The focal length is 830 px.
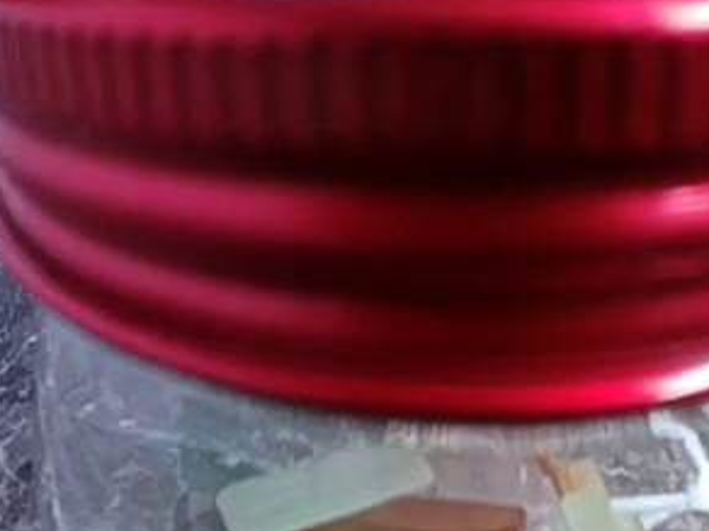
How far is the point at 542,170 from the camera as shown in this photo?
3.7 cm

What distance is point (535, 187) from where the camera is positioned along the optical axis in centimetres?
3.7

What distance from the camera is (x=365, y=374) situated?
4.2 centimetres

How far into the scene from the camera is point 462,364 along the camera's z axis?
41mm

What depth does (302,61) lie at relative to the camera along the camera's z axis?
0.113 ft

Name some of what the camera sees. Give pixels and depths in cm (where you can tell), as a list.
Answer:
- small clear glass jar [489, 483]
- round red metal lid [489, 71]: 3.4 cm

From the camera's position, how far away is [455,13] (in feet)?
0.110

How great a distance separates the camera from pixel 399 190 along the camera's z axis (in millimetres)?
37

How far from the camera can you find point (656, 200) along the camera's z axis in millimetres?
37
